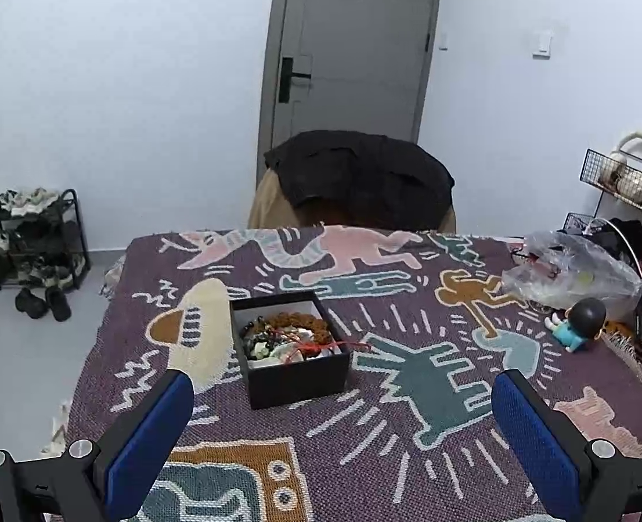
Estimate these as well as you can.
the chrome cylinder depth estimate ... not in the image
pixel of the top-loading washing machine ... not found
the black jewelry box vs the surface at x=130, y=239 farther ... the surface at x=130, y=239
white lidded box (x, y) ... not in this picture
